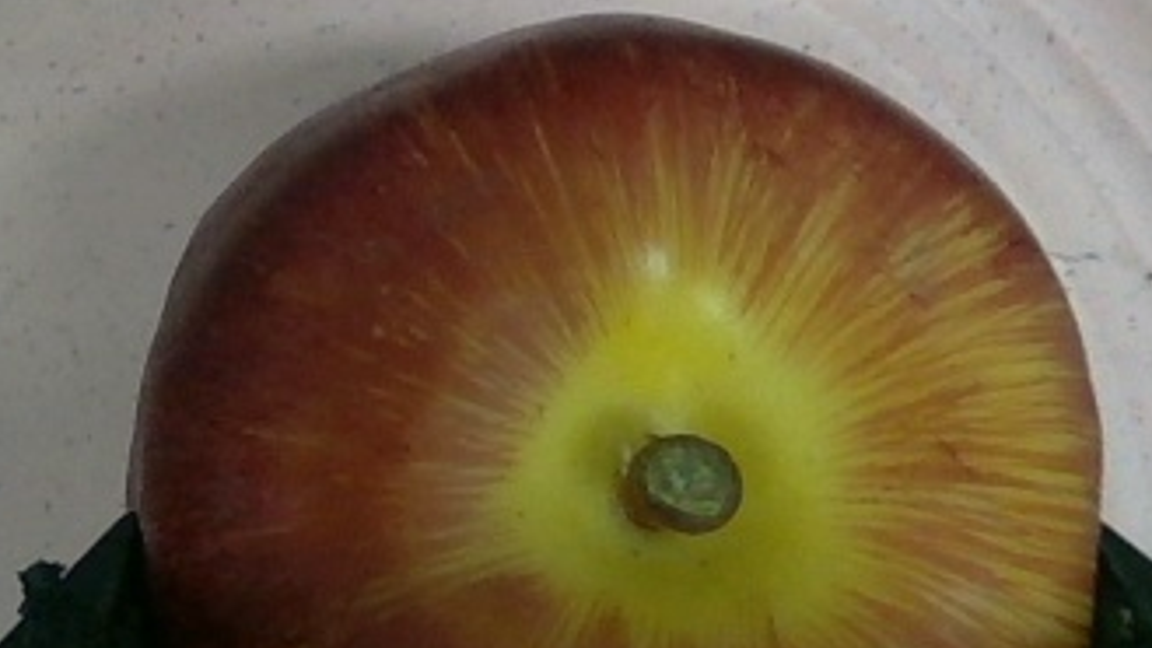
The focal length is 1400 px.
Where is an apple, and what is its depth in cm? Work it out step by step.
Pixel: (618, 450)
Edges: (148, 555), (1094, 555)
Apparent size = 1094 − 148 = 946 px
Real size ≈ 6.1 cm
Distance = focal length × real size ÷ apparent size = 1400 × 6.1 ÷ 946 = 9.0 cm
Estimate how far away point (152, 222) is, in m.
0.15
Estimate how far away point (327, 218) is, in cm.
9.1
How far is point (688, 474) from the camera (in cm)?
8.4
